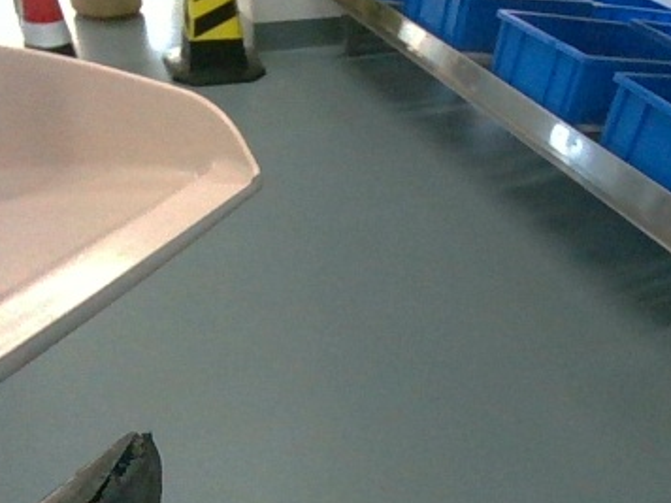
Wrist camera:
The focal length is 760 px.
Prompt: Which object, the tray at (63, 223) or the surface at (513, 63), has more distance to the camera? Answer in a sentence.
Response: Of the pair the tray at (63, 223) and the surface at (513, 63), the one farther out is the surface at (513, 63).

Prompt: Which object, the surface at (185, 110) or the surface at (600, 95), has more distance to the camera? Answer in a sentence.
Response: Of the pair the surface at (185, 110) and the surface at (600, 95), the one farther out is the surface at (600, 95).

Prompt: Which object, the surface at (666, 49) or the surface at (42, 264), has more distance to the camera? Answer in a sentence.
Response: Of the pair the surface at (666, 49) and the surface at (42, 264), the one farther out is the surface at (666, 49).

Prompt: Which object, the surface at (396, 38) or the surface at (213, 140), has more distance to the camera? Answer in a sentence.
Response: Of the pair the surface at (396, 38) and the surface at (213, 140), the one farther out is the surface at (396, 38).

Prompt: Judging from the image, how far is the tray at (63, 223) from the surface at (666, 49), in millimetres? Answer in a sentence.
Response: distance from the tray at (63, 223) to the surface at (666, 49) is roughly 2051 mm

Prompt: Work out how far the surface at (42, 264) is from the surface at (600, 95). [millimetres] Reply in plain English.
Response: Straight-line distance, the surface at (42, 264) to the surface at (600, 95): 1645 mm.

